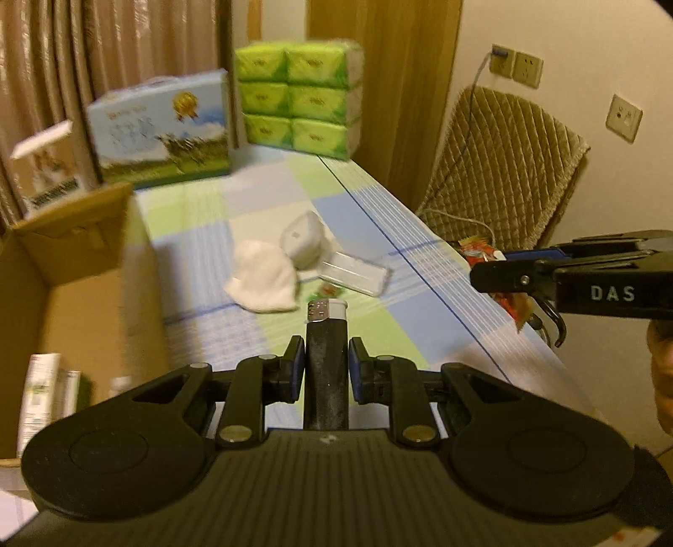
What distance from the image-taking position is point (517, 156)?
672 millimetres

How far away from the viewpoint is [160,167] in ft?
1.75

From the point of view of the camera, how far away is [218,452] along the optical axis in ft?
0.18

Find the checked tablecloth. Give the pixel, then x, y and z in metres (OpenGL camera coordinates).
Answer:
[421,312], at (0.116, -0.055, -0.377)

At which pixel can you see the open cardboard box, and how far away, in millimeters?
(91, 290), 358 millimeters

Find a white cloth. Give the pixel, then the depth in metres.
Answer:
(263, 282), 0.365 metres

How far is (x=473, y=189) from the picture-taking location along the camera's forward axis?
82.6cm

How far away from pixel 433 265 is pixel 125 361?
0.40 m

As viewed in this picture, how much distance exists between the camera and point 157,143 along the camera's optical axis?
1.640ft

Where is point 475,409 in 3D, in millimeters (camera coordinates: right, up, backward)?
(36, -35, -65)

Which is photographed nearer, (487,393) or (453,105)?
(487,393)

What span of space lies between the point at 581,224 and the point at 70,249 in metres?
1.06

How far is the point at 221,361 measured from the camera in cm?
31.4

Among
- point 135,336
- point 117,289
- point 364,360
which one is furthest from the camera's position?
point 117,289

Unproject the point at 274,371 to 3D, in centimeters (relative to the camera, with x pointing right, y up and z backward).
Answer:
(-1.9, -3.7, -10.6)

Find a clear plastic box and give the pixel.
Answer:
[356,274]

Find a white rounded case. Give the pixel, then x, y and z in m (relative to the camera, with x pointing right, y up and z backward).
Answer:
[303,240], at (-0.031, 0.034, -0.389)

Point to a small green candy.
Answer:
(330,290)

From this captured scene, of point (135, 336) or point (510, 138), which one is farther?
point (510, 138)

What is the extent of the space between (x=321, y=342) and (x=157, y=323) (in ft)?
0.82

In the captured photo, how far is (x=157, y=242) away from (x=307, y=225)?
24.9 centimetres

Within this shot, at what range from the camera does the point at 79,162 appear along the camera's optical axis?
0.42 meters

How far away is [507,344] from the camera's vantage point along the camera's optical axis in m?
0.34
